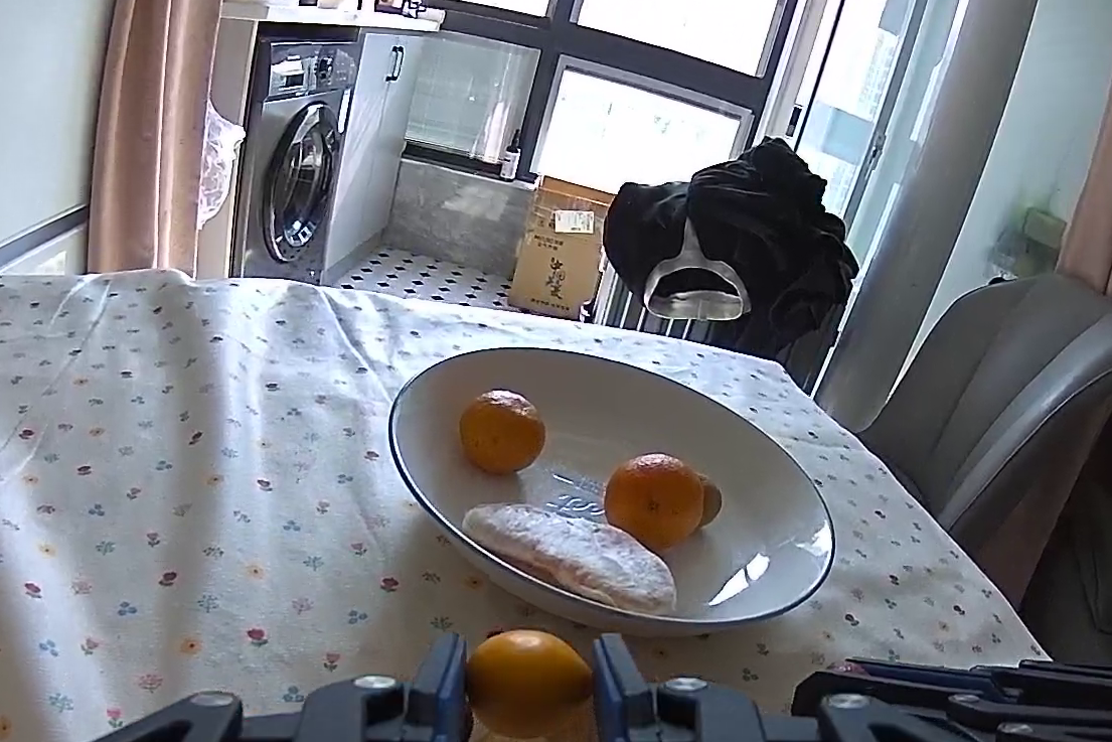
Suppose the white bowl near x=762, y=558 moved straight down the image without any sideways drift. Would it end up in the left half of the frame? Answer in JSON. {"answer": "no"}
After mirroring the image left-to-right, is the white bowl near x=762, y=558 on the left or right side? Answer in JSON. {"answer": "left"}
